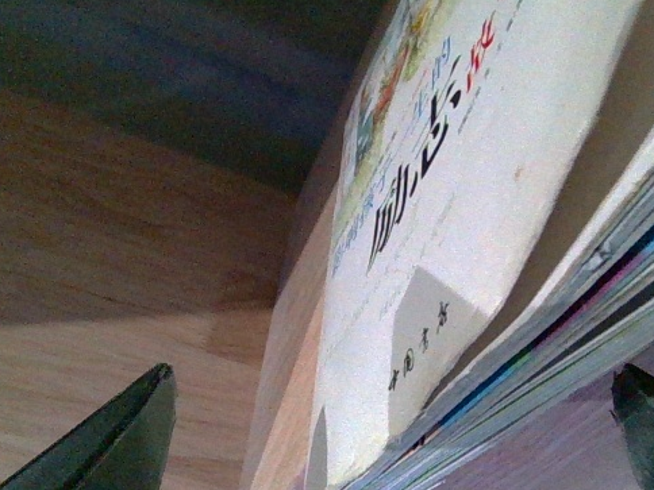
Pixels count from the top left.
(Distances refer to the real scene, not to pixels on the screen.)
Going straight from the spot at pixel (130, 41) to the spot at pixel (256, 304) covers 10 inches.
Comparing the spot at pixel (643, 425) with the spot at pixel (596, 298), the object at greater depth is the spot at pixel (643, 425).
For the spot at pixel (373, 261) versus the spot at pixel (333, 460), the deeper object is the spot at pixel (373, 261).
